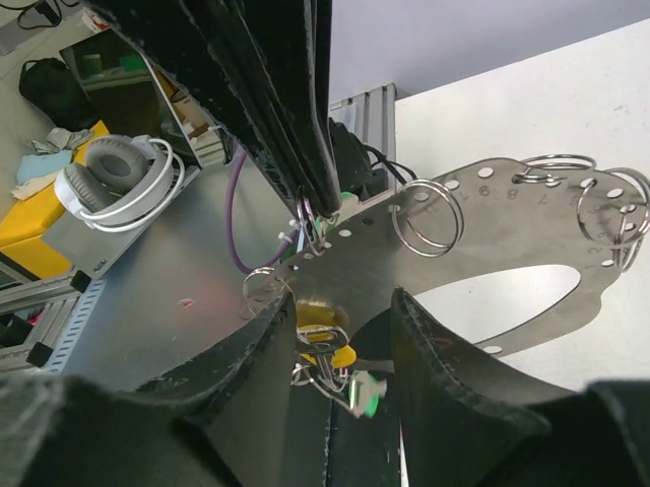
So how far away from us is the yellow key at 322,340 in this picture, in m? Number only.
0.178
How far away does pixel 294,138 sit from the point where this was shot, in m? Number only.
0.118
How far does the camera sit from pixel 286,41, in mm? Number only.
98
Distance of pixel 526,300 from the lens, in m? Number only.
0.365
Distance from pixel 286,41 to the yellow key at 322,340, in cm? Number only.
11.7
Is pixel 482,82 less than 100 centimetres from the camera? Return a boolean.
True
